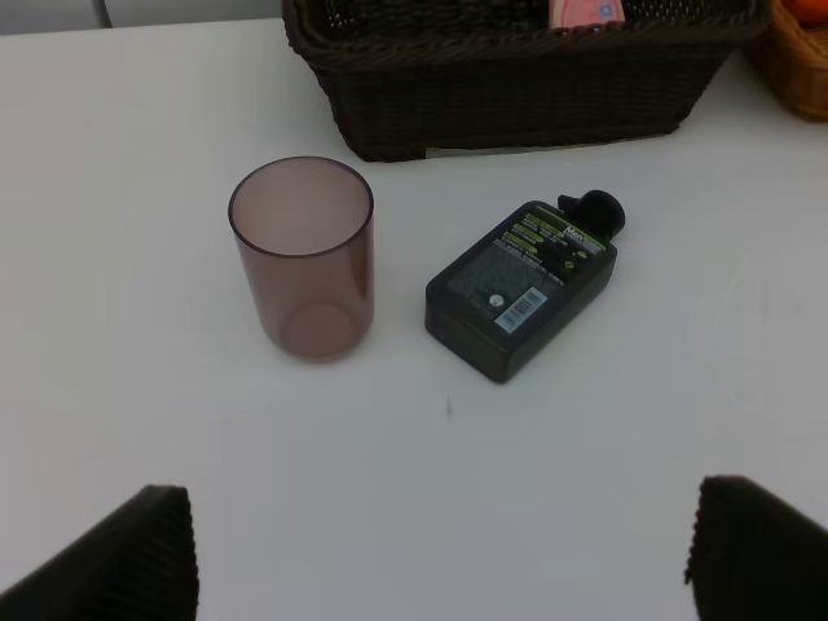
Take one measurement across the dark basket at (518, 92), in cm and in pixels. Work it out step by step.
Real size: about 25.3 cm
Opposite edges: (317, 80), (710, 80)
Apparent size = 710 - 317 = 393 px
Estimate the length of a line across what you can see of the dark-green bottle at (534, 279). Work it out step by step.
Real size: about 7.0 cm
Opposite edges: (489, 232), (573, 319)
Apparent size = sqrt((573 - 489)^2 + (319 - 232)^2) = 121 px
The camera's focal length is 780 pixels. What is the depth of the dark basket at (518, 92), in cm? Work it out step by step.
Distance from the camera = focal length * real size / apparent size = 780 * 25.3 / 393 = 50.2 cm
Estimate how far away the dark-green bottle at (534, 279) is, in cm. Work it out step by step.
Distance from the camera = focal length * real size / apparent size = 780 * 7.0 / 121 = 45.1 cm
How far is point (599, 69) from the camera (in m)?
0.49
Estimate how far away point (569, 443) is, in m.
0.41
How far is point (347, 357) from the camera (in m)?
0.44
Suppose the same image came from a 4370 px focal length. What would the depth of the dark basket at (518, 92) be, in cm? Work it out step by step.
Distance from the camera = focal length * real size / apparent size = 4370 * 25.3 / 393 = 281.3 cm
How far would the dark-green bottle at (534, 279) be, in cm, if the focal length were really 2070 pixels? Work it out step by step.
Distance from the camera = focal length * real size / apparent size = 2070 * 7.0 / 121 = 119.8 cm
